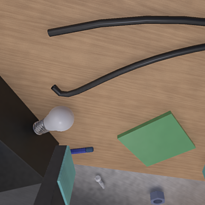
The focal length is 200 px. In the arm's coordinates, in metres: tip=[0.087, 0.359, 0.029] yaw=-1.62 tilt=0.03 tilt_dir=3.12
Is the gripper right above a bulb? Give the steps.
Bulb: pixel (55, 121)
Spot straight below the gripper: (131, 55)
Gap right in the picture ≈ -0.084 m
Gap up in the picture ≈ -0.063 m
Picture right, in the arm's axes = (cos(yaw), sin(yaw)) = (cos(-1.62), sin(-1.62)) = (-0.049, -0.999)
Picture up, in the arm's axes = (-sin(yaw), cos(yaw)) = (0.999, -0.049)
Move = gap right × picture right + gap up × picture up = -0.084 × (-0.049, -0.999) + (-0.063) × (0.999, -0.049) = (-0.059, 0.087) m
Goal = tip + move = (0.087, 0.359) + (-0.059, 0.087) = (0.028, 0.446) m
Length of the move = √((-0.059)² + 0.087²) = 0.105 m
Lined up (within 0.02 m)? 0.105 ≥ 0.02, so no
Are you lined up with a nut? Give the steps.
Nut: pixel (157, 196)
Spot straight below the gripper: (131, 55)
Gap right in the picture ≈ 0.052 m
Gap up in the picture ≈ -0.273 m
Picture right, in the arm's axes = (cos(yaw), sin(yaw)) = (cos(-1.62), sin(-1.62)) = (-0.049, -0.999)
Picture up, in the arm's axes = (-sin(yaw), cos(yaw)) = (0.999, -0.049)
Move = gap right × picture right + gap up × picture up = 0.052 × (-0.049, -0.999) + (-0.273) × (0.999, -0.049) = (-0.275, -0.039) m
Goal = tip + move = (0.087, 0.359) + (-0.275, -0.039) = (-0.188, 0.320) m
Length of the move = √((-0.275)² + (-0.039)²) = 0.278 m
Lined up (within 0.02 m)? 0.278 ≥ 0.02, so no
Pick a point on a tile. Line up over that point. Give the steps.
Tile: pixel (157, 139)
Spot straight below the gripper: (131, 55)
Gap right in the picture ≈ 0.037 m
Gap up in the picture ≈ -0.122 m
Picture right, in the arm's axes = (cos(yaw), sin(yaw)) = (cos(-1.62), sin(-1.62)) = (-0.049, -0.999)
Picture up, in the arm's axes = (-sin(yaw), cos(yaw)) = (0.999, -0.049)
Move = gap right × picture right + gap up × picture up = 0.037 × (-0.049, -0.999) + (-0.122) × (0.999, -0.049) = (-0.124, -0.031) m
Goal = tip + move = (0.087, 0.359) + (-0.124, -0.031) = (-0.037, 0.328) m
Length of the move = √((-0.124)² + (-0.031)²) = 0.128 m
Lined up before the move (within 0.02 m)? 0.128 ≥ 0.02, so no
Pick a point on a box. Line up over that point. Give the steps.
Box: pixel (14, 139)
Spot straight below the gripper: (131, 55)
Gap right in the picture ≈ -0.123 m
Gap up in the picture ≈ -0.070 m
Picture right, in the arm's axes = (cos(yaw), sin(yaw)) = (cos(-1.62), sin(-1.62)) = (-0.049, -0.999)
Picture up, in the arm's axes = (-sin(yaw), cos(yaw)) = (0.999, -0.049)
Move = gap right × picture right + gap up × picture up = -0.123 × (-0.049, -0.999) + (-0.070) × (0.999, -0.049) = (-0.064, 0.126) m
Goal = tip + move = (0.087, 0.359) + (-0.064, 0.126) = (0.023, 0.485) m
Length of the move = √((-0.064)² + 0.126²) = 0.141 m
Lined up before the move (within 0.02 m)? 0.141 ≥ 0.02, so no
